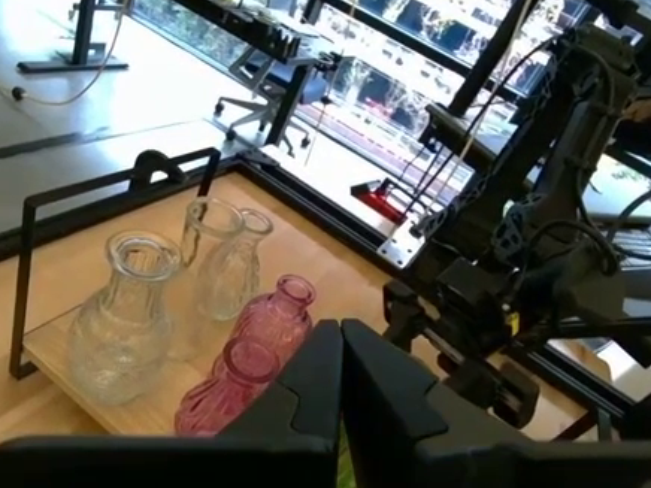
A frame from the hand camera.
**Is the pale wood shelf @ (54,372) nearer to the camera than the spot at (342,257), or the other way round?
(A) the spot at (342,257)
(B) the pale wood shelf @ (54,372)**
(B)

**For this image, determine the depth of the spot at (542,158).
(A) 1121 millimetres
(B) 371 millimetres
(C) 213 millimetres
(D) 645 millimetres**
(D)

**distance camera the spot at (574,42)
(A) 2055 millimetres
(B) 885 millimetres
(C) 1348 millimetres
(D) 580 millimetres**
(D)

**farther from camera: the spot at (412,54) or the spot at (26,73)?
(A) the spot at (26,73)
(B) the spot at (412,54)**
(B)

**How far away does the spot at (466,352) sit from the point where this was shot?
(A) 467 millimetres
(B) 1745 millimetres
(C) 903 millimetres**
(A)

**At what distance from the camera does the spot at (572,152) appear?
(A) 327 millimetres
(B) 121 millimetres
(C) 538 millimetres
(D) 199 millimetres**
(C)

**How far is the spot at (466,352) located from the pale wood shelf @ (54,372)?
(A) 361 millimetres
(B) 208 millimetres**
(A)

